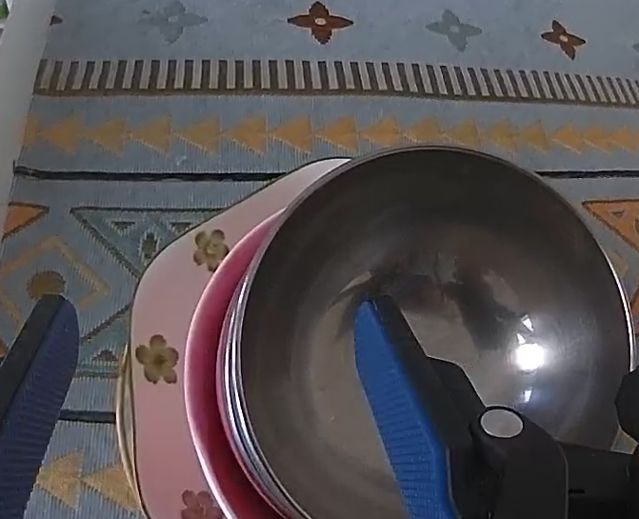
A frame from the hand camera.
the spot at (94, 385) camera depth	24.9 cm
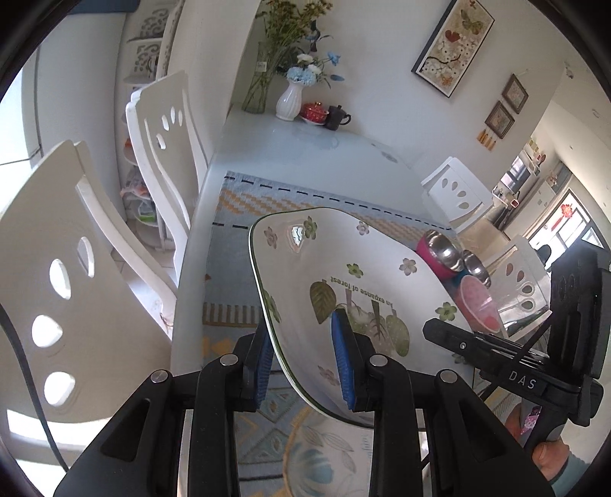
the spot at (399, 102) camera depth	85.9 cm
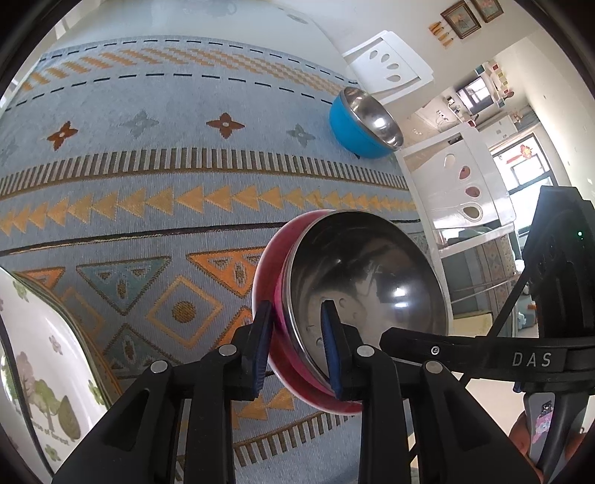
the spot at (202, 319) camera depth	16.1 cm
